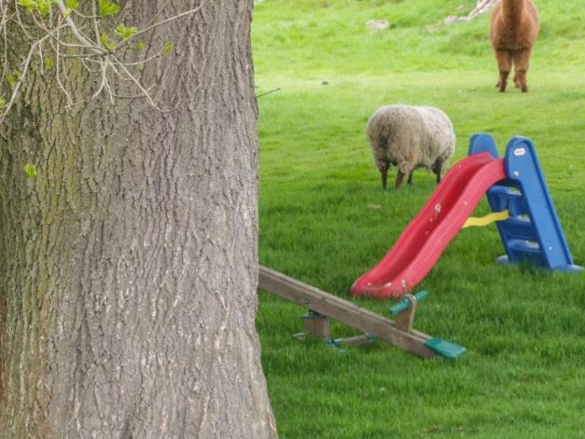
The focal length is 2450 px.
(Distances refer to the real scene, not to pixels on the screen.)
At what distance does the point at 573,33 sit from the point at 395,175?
1665 cm

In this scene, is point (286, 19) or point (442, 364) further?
point (286, 19)

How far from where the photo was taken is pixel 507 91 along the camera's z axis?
35978 mm

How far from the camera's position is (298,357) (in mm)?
15548

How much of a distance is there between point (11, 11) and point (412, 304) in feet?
21.4

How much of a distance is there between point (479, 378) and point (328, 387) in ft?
2.95

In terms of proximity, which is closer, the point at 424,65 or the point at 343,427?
the point at 343,427

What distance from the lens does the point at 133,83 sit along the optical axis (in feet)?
28.2

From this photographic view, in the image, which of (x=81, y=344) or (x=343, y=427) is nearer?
(x=81, y=344)

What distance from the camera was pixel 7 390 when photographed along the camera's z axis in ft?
29.9

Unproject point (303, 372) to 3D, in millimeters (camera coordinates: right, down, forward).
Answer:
(69, 946, 15118)

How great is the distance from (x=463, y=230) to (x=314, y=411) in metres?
8.30

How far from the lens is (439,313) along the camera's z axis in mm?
17180

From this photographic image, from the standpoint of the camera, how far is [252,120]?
9223 mm

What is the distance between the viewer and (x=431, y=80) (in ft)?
129

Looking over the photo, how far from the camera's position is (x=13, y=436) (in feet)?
29.6

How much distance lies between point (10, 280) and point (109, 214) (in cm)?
64

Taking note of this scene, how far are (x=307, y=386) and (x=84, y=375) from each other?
19.0 feet

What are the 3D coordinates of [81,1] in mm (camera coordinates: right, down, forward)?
(-728, -753, 8446)

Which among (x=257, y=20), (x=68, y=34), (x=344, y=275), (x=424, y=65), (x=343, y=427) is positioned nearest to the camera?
(x=68, y=34)

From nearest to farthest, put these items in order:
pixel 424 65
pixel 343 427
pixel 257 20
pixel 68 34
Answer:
pixel 68 34, pixel 343 427, pixel 424 65, pixel 257 20

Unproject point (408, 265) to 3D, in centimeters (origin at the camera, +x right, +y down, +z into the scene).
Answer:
(86, 34, 1814)

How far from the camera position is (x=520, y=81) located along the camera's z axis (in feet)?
117
